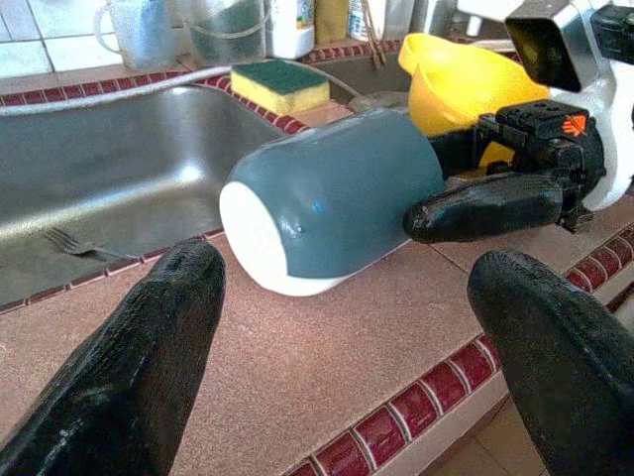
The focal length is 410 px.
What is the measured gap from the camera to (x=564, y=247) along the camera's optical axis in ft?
0.860

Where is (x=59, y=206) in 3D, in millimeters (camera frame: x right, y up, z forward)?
(-322, 35, 492)

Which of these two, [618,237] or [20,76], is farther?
[20,76]

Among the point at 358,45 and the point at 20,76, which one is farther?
the point at 358,45

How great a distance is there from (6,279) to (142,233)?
5.73 inches

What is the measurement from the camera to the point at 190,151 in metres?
0.544

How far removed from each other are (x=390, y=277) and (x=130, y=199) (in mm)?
429

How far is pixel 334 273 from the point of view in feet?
0.606

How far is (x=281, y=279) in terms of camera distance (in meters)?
0.185

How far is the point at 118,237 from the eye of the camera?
49.4 centimetres

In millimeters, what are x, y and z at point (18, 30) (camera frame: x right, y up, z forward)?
(-343, 232, 454)

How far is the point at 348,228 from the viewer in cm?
18.0

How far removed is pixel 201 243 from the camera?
0.322ft

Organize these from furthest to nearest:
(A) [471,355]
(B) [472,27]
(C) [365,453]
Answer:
1. (B) [472,27]
2. (A) [471,355]
3. (C) [365,453]

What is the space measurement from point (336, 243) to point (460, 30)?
0.750 m

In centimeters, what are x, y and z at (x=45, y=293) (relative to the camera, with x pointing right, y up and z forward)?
(-14.7, -3.1, 21.2)

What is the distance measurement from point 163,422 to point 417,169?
0.530 ft

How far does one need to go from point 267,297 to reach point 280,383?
0.051 metres

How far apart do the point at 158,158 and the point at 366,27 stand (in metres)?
0.397

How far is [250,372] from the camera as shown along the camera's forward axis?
18.1 cm

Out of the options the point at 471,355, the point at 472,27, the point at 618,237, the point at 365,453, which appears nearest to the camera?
the point at 365,453

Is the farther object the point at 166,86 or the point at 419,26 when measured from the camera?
the point at 419,26

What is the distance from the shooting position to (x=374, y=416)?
16.8cm
